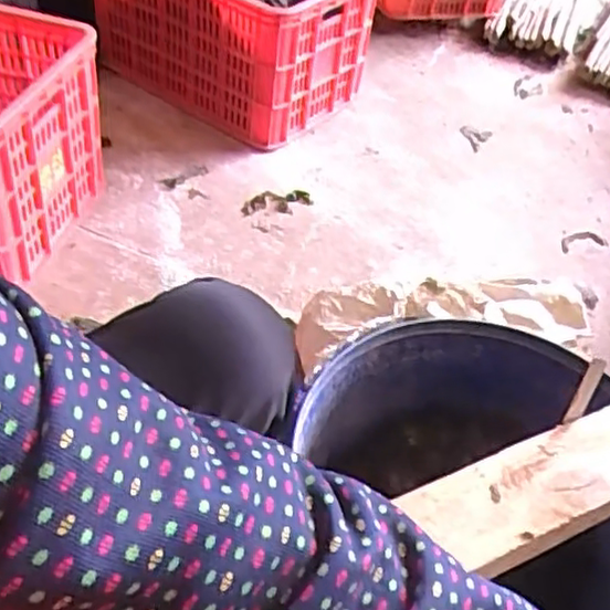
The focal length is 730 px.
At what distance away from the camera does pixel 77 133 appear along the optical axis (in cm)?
114.1

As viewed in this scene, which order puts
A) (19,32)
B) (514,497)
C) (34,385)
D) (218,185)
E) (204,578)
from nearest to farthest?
(34,385) → (204,578) → (514,497) → (19,32) → (218,185)

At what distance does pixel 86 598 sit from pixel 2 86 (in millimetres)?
1186

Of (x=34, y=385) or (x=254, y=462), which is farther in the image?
(x=254, y=462)

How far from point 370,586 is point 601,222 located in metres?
1.314

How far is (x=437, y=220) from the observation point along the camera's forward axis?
52.38 inches

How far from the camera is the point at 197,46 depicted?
138.5 cm

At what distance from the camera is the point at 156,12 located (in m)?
1.398

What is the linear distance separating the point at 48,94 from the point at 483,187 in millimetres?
854

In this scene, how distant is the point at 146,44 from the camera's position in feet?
4.807

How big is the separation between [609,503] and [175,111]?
1230 millimetres

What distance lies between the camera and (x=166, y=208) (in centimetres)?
129.4

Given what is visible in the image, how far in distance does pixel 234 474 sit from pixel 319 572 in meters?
0.051

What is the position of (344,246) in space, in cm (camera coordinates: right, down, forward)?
(6.9, -10.2, 127.4)

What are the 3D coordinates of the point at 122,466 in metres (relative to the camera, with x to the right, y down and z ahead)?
(-0.061, 0.054, 0.245)

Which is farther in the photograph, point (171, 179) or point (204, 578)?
point (171, 179)

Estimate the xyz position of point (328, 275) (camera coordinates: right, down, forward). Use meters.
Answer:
(0.040, -0.050, 1.244)

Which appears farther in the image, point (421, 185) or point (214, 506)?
point (421, 185)

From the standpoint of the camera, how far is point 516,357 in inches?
26.29

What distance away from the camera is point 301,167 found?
1427 mm

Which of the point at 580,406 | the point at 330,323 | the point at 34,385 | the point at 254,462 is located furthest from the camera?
the point at 330,323

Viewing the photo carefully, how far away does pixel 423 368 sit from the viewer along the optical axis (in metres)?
0.685

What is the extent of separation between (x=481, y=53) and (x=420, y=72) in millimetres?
212
